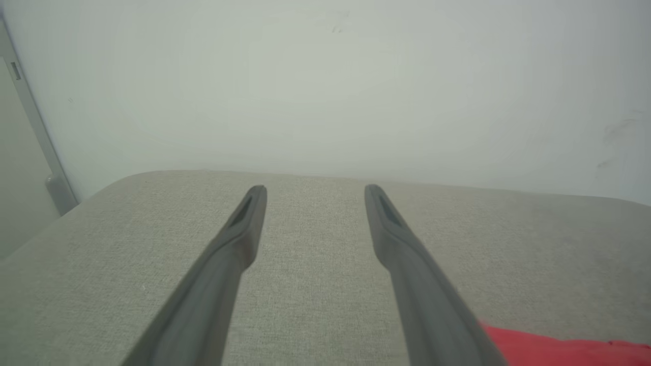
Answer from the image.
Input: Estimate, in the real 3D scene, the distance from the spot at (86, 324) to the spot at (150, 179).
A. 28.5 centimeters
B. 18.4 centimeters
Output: A
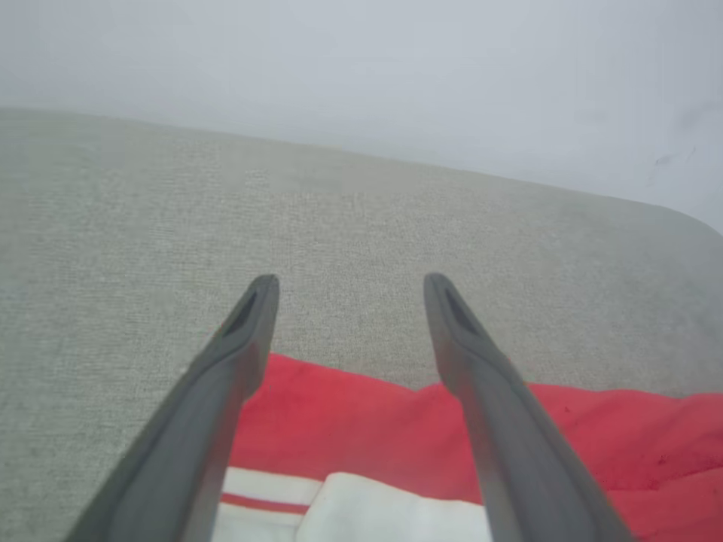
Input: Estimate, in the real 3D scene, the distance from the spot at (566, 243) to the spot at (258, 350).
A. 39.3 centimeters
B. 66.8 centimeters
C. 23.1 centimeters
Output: A
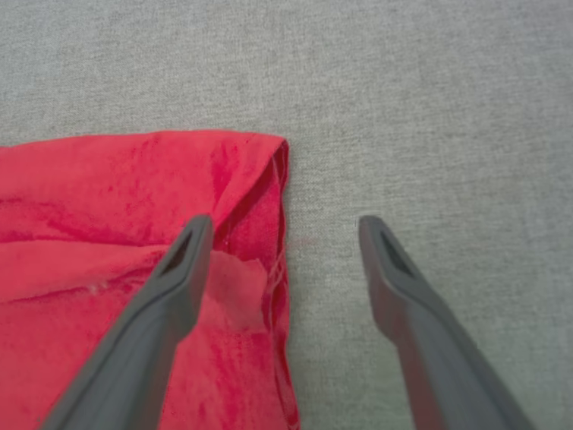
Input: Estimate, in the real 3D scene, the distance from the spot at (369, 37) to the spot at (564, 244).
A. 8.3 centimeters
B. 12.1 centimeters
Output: B
